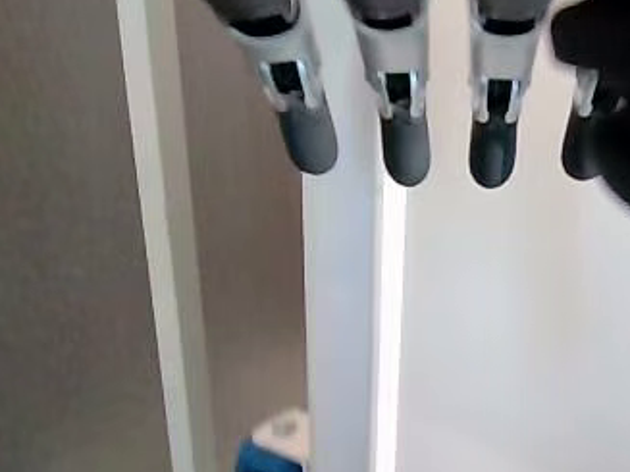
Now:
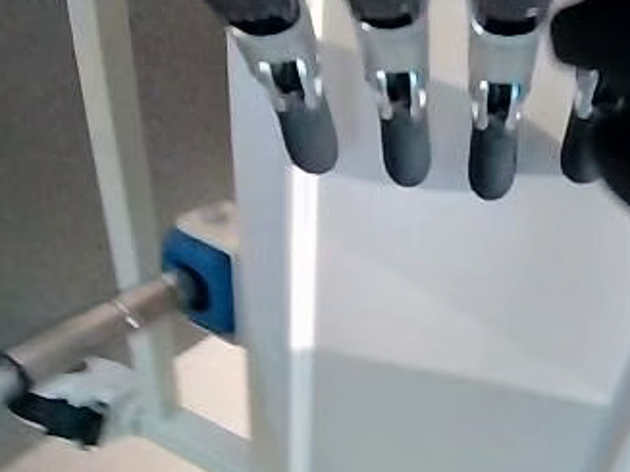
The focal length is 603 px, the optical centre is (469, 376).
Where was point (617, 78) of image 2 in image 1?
on the gripper
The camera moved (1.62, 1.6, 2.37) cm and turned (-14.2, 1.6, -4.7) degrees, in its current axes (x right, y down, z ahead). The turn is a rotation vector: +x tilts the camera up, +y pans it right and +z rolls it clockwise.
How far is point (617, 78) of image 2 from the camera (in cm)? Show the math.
Match in image 1: it moves with the camera, so can't triangulate
Depth ~ 5.7 cm
